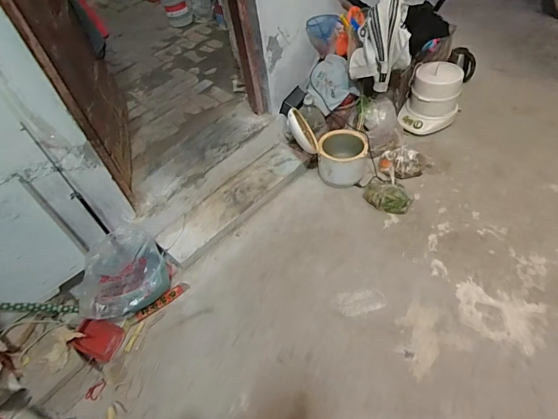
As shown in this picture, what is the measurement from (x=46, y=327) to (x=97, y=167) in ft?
2.421

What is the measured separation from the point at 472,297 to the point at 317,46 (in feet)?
5.104

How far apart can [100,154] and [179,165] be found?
48.5 centimetres

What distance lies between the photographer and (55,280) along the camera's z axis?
1630 mm

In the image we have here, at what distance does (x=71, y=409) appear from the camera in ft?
5.044

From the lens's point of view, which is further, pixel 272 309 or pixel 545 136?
pixel 545 136

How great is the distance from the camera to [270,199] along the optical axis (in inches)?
81.09

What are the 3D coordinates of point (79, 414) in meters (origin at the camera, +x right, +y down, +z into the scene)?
(-0.841, 0.864, 1.514)

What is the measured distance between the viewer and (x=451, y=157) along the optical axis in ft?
7.003

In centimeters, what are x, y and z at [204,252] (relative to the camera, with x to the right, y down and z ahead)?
(-38.7, 22.6, 188.1)

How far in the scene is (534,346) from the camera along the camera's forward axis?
140.9 cm

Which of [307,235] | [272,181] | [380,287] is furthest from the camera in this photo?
[272,181]

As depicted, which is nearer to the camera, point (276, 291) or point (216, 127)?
point (276, 291)

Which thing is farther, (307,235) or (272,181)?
(272,181)

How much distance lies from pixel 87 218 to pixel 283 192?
1.028m

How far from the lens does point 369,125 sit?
6.911 ft

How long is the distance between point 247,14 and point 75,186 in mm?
1134

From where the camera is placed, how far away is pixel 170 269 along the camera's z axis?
6.257 ft

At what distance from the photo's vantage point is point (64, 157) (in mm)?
1457

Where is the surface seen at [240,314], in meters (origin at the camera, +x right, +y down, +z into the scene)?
(-0.180, 0.483, 1.665)

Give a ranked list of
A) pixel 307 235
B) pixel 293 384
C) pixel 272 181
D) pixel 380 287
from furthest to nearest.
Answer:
pixel 272 181 > pixel 307 235 > pixel 380 287 > pixel 293 384

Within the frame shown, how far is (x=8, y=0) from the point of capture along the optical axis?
1113mm

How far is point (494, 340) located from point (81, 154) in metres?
1.832
